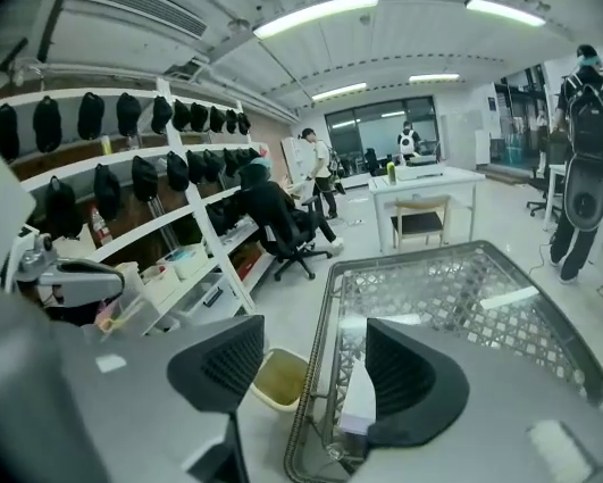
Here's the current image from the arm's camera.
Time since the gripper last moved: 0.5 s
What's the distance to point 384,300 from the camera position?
Approx. 16.8 inches
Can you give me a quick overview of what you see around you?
I'm in a bright indoor workspace with white shelving on the left and a white table further back. Several people are around the room, one of them seated in an office chair and others wearing backpacks. In front of my gripper there is a see-through tabletop with a woven-looking rim.
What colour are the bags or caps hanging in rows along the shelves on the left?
They are black.
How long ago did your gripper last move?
0.5 s ago
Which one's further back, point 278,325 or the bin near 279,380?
Point 278,325
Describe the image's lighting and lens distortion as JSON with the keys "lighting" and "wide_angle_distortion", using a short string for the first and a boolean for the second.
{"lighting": "bright indoor ceiling lights", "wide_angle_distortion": true}
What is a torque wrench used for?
It is used to tighten a bolt or nut to a specific torque.
